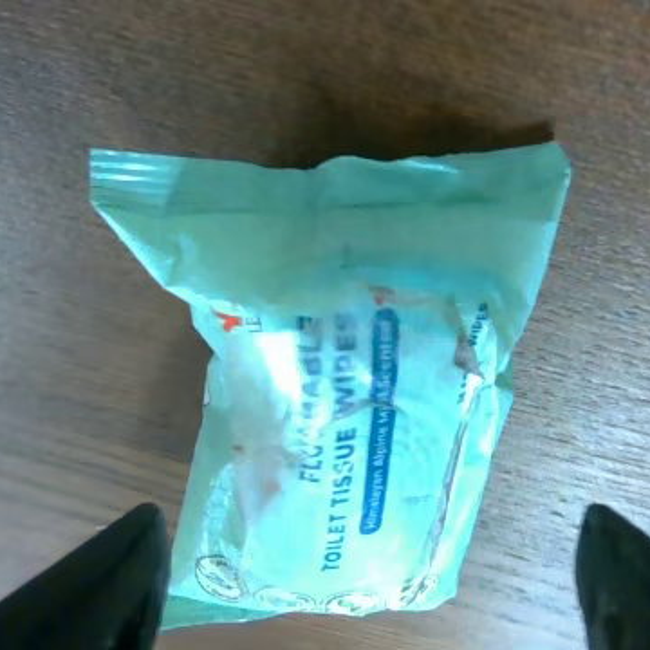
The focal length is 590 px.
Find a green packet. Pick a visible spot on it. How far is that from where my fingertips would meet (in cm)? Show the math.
Where the fingertips would meet: pixel (361, 538), depth: about 9.5 cm
Green packet: pixel (354, 268), depth: about 9.2 cm
Ahead = object depth - fingertip depth = 9.2 - 9.5 = -0.3 cm
Right of the fingertips: about -0.1 cm
Down from the fingertips: about -4.3 cm
Straight-line distance = sqrt(ahead^2 + right^2 + down^2) = sqrt((-0.3)^2 + (-0.1)^2 + (-4.3)^2) = 4.3 cm
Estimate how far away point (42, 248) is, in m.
0.14
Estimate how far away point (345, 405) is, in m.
0.09
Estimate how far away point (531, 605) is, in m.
0.18
